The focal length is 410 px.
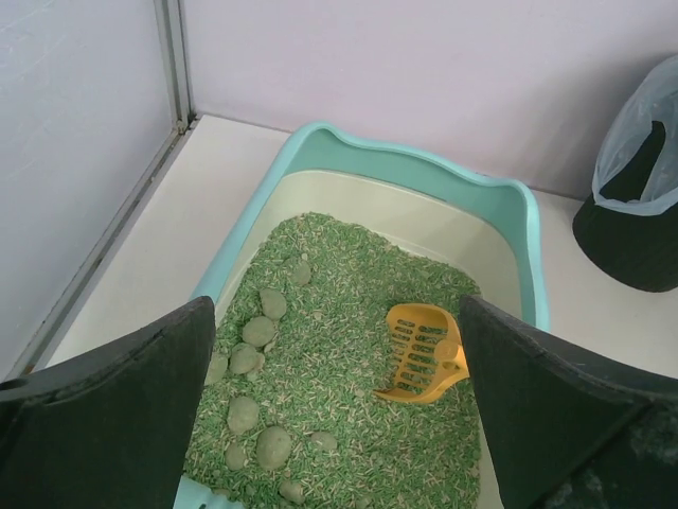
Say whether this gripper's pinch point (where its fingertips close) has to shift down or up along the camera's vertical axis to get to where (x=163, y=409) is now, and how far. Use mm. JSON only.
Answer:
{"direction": "down", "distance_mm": 22}

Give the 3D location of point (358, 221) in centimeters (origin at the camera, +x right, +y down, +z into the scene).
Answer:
(2.3, -4.7, 57.6)

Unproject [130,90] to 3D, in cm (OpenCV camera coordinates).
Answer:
(-28.5, -22.1, 55.0)

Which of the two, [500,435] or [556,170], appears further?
[556,170]

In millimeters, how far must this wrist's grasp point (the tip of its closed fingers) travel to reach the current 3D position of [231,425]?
272

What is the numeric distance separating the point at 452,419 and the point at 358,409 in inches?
4.25

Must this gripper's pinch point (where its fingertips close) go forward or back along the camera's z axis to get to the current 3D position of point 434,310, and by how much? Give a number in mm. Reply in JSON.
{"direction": "forward", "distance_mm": 277}

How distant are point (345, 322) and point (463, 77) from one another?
0.41m

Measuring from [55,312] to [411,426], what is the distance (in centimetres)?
40.7

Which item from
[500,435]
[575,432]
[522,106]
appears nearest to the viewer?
[575,432]

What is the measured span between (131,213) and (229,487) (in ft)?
1.23

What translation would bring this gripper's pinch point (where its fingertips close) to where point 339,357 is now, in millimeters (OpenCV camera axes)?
(-1, 92, 296)

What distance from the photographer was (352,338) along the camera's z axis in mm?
463

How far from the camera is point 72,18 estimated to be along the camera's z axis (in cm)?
41.4

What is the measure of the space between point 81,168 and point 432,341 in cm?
45.1

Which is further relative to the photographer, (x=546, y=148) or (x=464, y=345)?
(x=546, y=148)

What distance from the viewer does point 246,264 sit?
479mm

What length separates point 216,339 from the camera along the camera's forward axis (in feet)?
1.37

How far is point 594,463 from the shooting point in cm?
7.0

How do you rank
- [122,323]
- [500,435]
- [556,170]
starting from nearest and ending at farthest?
[500,435] → [122,323] → [556,170]

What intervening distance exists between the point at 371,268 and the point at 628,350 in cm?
35.9

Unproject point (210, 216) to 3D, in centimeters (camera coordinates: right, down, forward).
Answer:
(-18.0, -5.2, 56.1)

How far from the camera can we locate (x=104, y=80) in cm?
48.7

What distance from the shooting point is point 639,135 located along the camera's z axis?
51.2 cm

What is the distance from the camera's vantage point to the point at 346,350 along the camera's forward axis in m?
0.45

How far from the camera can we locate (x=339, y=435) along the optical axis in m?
0.40
